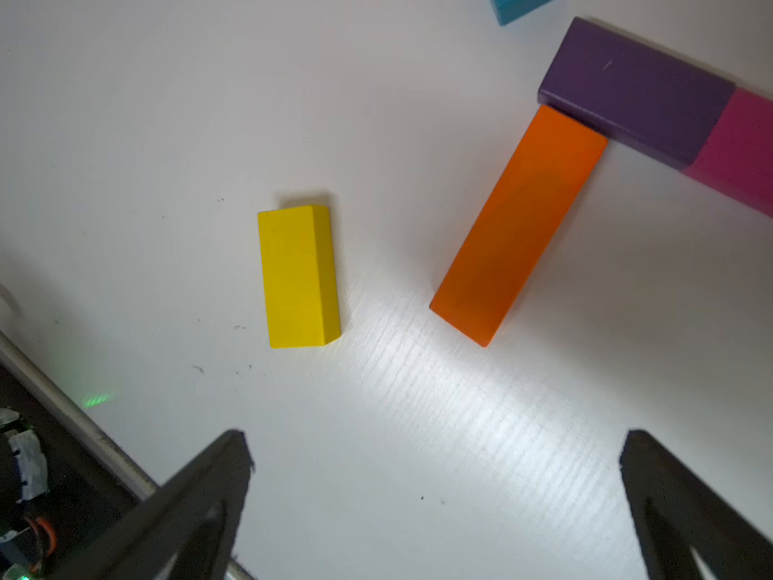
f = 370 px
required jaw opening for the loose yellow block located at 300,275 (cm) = 3.3
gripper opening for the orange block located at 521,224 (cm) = 2.9
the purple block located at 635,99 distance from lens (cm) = 13.4
